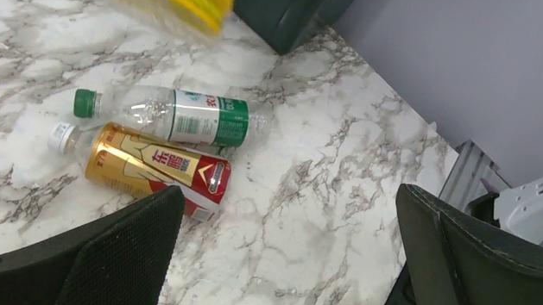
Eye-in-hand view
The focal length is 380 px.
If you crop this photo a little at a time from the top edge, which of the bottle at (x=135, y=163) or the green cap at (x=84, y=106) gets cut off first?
The green cap
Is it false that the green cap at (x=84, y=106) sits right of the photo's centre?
Yes
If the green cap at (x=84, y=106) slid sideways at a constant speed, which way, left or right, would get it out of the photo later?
Right
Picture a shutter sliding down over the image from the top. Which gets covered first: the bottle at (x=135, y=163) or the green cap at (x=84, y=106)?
The green cap
